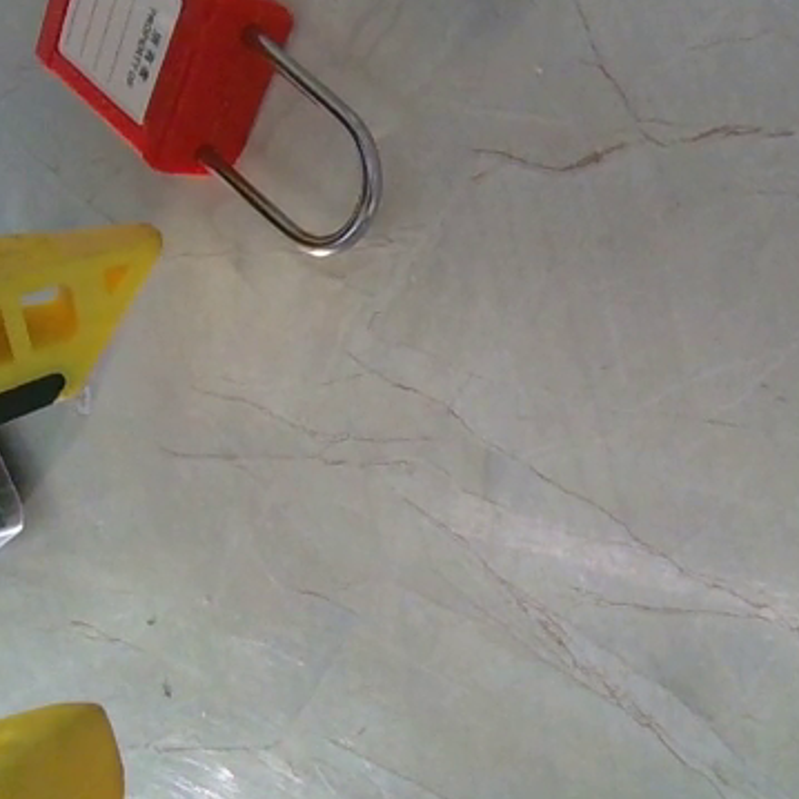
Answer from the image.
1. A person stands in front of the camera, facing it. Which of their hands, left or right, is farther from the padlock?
Left.
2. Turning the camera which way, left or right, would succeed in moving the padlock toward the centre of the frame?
Left.
